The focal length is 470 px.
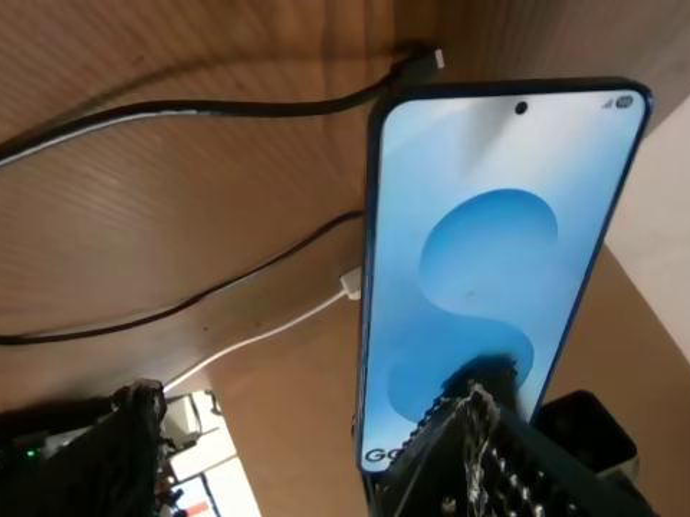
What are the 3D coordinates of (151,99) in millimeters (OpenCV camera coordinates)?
(-64, -52, 149)

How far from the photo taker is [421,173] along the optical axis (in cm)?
11.9

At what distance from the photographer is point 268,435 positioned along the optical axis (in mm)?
859

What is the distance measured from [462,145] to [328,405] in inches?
32.32

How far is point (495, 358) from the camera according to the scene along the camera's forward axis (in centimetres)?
16.7

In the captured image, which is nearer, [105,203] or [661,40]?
[105,203]

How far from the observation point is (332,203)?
0.31m

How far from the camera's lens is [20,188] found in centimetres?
15.8

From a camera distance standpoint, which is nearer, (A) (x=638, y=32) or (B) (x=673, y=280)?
(A) (x=638, y=32)

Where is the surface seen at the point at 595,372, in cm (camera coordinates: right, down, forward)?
(41.0, 18.8, 78.4)

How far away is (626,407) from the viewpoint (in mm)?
770

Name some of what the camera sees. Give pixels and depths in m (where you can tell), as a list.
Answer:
- screen (485, 266): 0.143 m
- white cord (278, 329)
- phone (505, 246): 0.140 m

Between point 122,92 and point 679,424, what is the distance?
0.92m

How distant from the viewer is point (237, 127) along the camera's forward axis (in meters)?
0.19

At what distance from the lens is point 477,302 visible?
0.494ft

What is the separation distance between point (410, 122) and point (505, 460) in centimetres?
7.4

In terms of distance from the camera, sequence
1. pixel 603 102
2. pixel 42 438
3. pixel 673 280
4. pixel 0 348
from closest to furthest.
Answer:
1. pixel 603 102
2. pixel 0 348
3. pixel 42 438
4. pixel 673 280

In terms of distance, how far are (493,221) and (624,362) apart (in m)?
0.80
